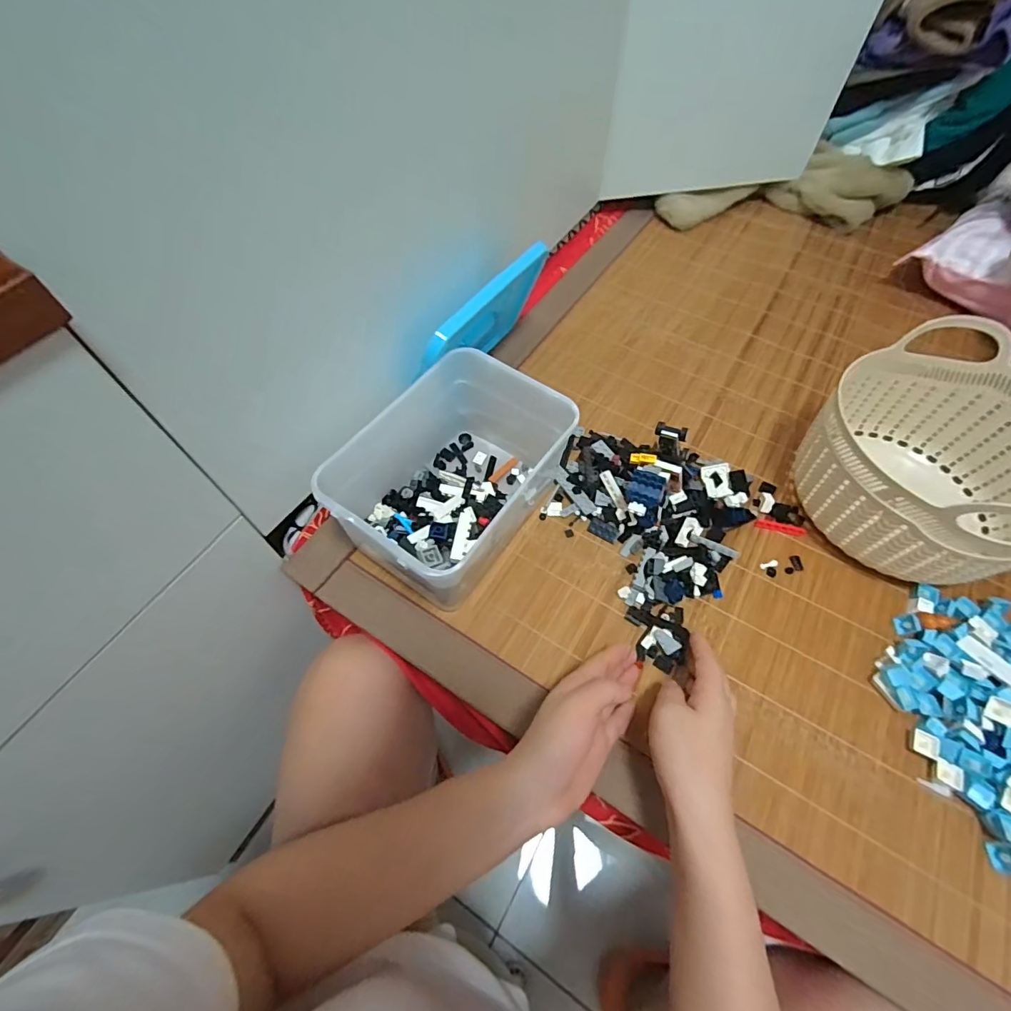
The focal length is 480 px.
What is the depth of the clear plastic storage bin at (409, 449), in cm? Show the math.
Edges: (518, 371), (369, 556)
Physical span ~ 23.0 cm
Span in pixels = sqrt((518 - 369)**2 + (556 - 371)**2) = 238 px
Depth = focal length * physical span / span in pixels = 480 * 23.0 / 238 = 46.4 cm
